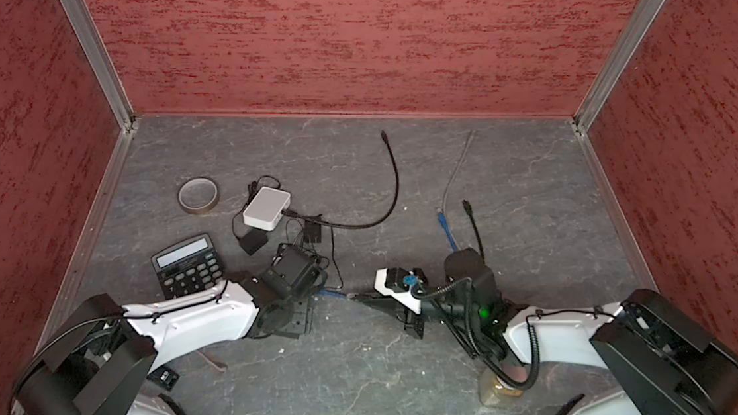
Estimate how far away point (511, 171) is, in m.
1.138
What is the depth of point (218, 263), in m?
0.950
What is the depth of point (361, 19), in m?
1.044
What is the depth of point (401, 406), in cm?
80.6
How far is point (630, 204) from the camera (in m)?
1.100
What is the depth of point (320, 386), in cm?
82.4
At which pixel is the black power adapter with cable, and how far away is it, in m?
(252, 242), 0.990 m
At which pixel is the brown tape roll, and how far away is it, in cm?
(197, 194), 108.4 cm
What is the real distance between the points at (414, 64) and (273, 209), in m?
0.477
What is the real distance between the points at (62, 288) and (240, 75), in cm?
60.7
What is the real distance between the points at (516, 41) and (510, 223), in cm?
41.4
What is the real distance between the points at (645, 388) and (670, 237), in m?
0.624
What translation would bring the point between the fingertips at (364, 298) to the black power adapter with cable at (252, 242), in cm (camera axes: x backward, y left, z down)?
-15.5, 22.1, -7.1
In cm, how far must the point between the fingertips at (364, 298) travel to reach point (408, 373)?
15.4
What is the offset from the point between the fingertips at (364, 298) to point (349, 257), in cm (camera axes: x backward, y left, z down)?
-14.7, 2.2, -4.1
